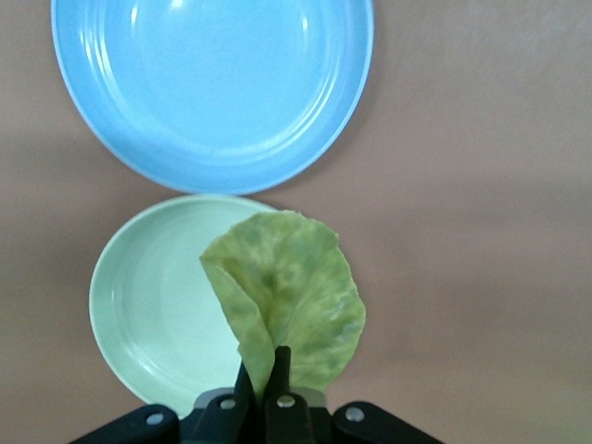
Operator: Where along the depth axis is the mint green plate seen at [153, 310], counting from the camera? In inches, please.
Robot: About 13.3 inches
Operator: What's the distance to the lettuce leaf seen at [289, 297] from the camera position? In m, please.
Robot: About 0.157 meters
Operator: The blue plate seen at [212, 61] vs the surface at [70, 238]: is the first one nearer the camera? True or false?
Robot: True
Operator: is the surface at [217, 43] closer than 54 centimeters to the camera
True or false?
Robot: True
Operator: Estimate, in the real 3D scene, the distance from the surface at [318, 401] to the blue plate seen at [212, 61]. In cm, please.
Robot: About 22.9 centimeters
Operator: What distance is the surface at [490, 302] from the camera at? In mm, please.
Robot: About 324 millimeters
